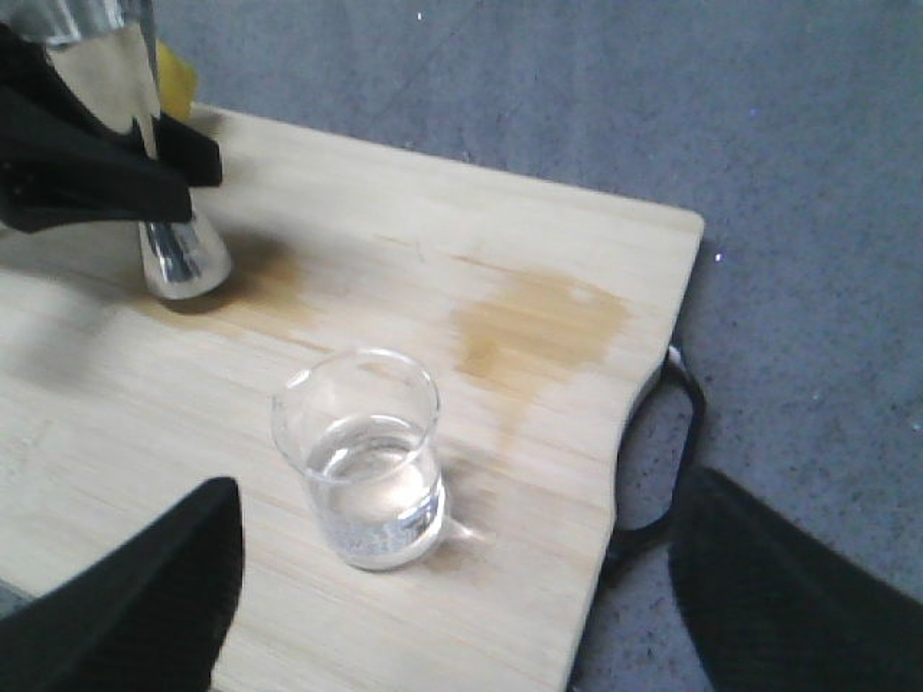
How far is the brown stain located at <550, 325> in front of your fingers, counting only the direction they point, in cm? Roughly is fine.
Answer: 19 centimetres
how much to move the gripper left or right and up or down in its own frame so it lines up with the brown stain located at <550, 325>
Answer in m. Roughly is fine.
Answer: right 0.04 metres; down 0.04 metres
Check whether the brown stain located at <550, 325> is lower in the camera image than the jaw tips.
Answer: no
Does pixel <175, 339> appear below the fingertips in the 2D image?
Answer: no
